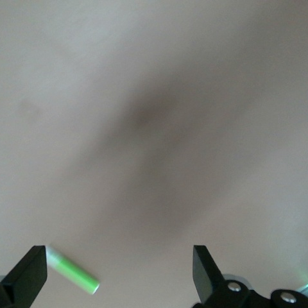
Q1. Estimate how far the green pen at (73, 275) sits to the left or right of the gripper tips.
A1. My estimate is 10.2 centimetres to the left.

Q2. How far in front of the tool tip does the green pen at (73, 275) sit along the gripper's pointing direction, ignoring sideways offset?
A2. 26.4 centimetres more.

